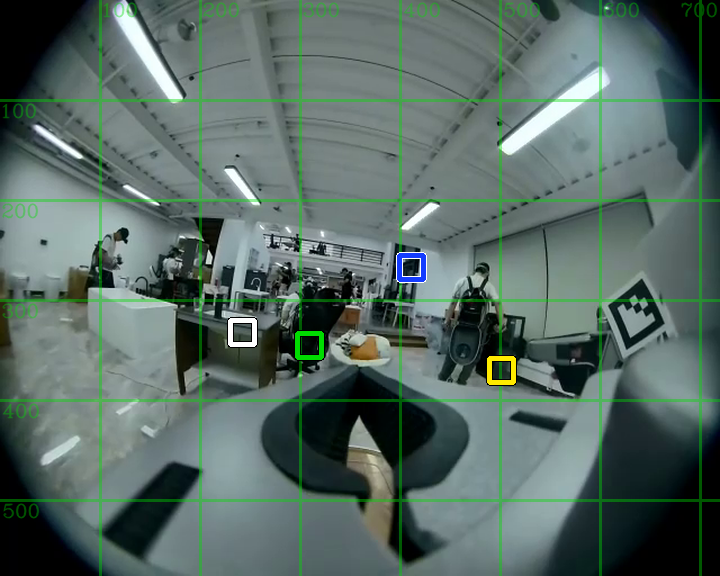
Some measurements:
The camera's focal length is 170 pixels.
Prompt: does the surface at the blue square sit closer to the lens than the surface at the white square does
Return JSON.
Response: {"answer": false}

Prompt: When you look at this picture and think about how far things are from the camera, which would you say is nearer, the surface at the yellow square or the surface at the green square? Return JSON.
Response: {"answer": "surface at the green square"}

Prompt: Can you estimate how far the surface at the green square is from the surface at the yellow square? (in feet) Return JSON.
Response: {"answer_ft": 8.8}

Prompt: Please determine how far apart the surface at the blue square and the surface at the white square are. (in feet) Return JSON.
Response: {"answer_ft": 14.2}

